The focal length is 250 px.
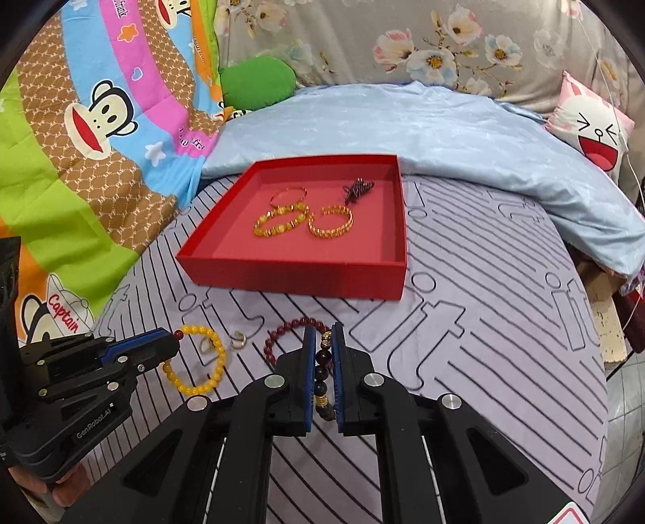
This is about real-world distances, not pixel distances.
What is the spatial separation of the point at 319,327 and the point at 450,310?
124mm

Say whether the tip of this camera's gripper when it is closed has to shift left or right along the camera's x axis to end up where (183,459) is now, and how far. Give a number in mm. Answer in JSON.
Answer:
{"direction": "left", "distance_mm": 35}

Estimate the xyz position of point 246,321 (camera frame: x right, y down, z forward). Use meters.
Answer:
(-0.076, 0.050, 0.238)

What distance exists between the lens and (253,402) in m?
0.062

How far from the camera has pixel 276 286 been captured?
0.243m

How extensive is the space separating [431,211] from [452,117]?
481mm

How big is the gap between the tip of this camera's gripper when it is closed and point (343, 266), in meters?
0.084

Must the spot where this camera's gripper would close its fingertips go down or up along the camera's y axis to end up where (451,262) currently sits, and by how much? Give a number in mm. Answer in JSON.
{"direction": "up", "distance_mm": 46}

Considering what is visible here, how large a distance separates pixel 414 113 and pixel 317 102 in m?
0.362

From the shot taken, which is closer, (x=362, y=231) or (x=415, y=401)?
(x=415, y=401)

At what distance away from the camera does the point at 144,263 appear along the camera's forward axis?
1.080 ft

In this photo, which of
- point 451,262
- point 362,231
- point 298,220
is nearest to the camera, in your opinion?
point 451,262

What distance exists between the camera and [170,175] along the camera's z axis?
45.2 cm

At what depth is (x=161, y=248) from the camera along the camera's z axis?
0.345 m

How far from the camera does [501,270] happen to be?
0.753ft

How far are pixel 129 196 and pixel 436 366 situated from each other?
0.553m

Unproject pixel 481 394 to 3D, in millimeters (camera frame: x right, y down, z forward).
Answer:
(126, 99, 154)

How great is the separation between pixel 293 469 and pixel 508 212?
410mm

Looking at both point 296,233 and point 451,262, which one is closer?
point 451,262

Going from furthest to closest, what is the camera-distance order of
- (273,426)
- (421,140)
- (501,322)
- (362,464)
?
(421,140) → (501,322) → (362,464) → (273,426)

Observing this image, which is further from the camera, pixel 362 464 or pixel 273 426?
pixel 362 464

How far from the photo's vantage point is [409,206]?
1.059 feet

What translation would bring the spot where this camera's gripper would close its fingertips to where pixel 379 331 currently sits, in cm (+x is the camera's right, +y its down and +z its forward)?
(4.8, 1.6, 8.2)

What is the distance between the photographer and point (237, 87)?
0.759 meters

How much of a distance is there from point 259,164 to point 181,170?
229mm

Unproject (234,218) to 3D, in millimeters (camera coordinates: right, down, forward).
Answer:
(-134, -79, 352)

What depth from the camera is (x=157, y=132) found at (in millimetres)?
424
